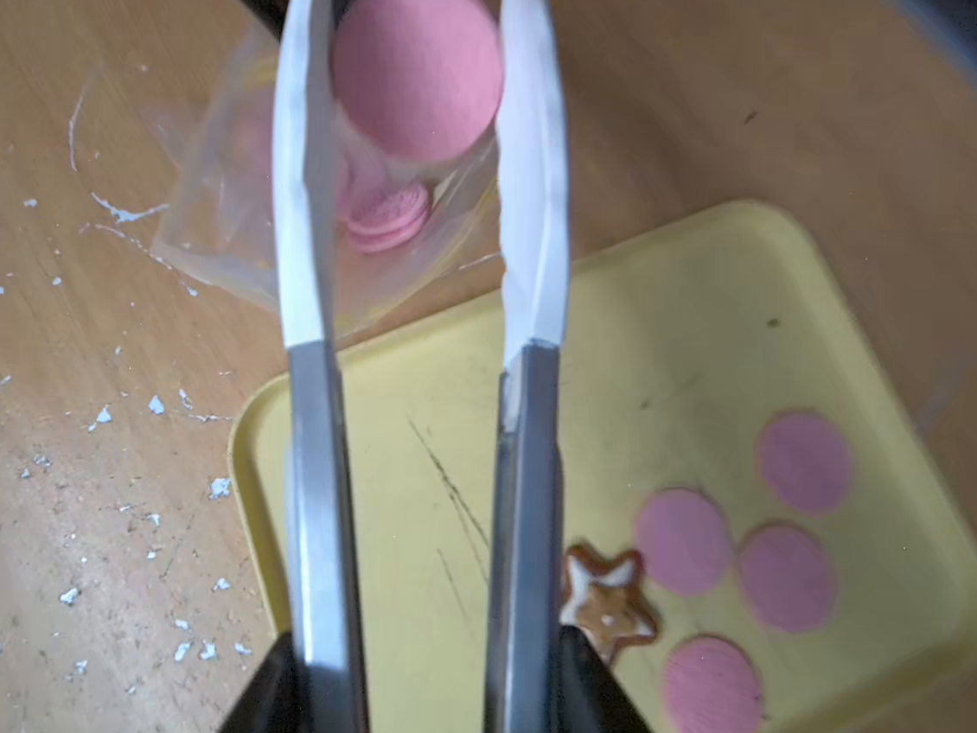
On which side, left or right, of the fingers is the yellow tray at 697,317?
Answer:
Right
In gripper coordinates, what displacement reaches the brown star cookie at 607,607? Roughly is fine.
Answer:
Right by 3 inches / down by 5 inches / forward by 5 inches
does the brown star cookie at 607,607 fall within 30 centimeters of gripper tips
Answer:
Yep
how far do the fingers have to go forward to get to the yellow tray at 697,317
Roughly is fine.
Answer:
8 inches
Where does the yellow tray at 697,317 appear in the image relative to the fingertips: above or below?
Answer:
Above
